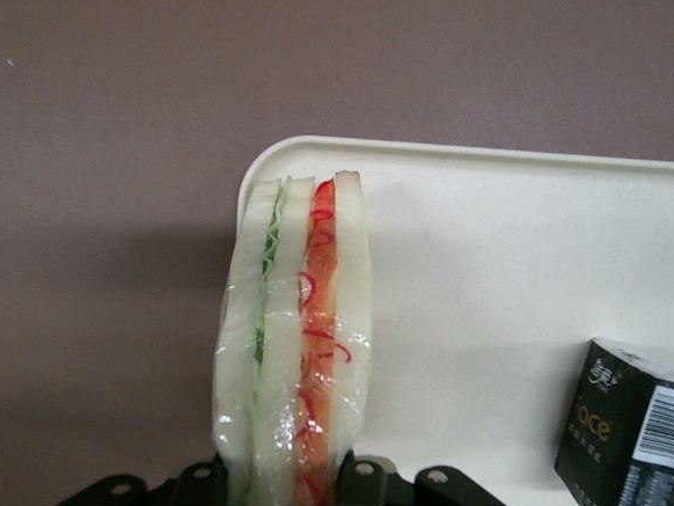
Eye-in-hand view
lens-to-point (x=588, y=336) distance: 8.9in
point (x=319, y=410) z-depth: 4.7in
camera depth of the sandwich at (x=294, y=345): 4.9in
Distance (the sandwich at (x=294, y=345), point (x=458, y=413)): 5.7in
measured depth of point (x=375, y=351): 9.2in
